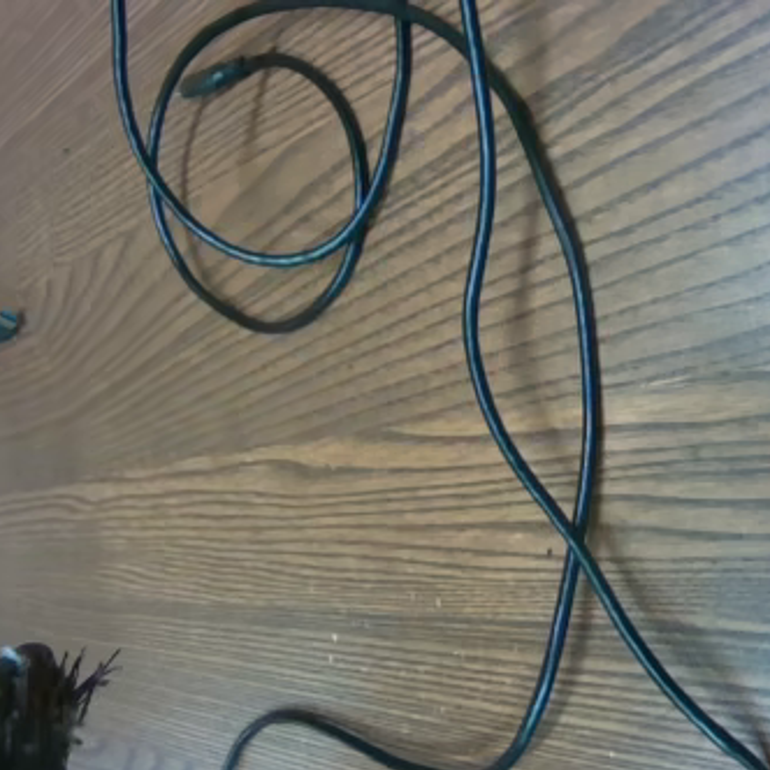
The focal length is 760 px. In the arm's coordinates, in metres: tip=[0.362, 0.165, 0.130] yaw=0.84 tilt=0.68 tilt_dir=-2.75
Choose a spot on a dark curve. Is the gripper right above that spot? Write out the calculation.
Dark curve: pixel (226, 73)
Spot straight below the gripper: (759, 480)
Gap right in the picture ≈ -0.225 m
Gap up in the picture ≈ 0.142 m
Picture right, in the arm's axes = (cos(yaw), sin(yaw)) = (cos(0.84), sin(0.84)) = (0.667, 0.745)
Picture up, in the arm's axes = (-sin(yaw), cos(yaw)) = (-0.745, 0.667)
Move = gap right · picture right + gap up · picture up = -0.225 · (0.667, 0.745) + 0.142 · (-0.745, 0.667) = (-0.256, -0.073) m
Target = tip + move = (0.362, 0.165) + (-0.256, -0.073) = (0.106, 0.092) m
Distance to move = √((-0.256)² + (-0.073)²) = 0.266 m
Lined up (within 0.02 m)? 0.266 ≥ 0.02, so no
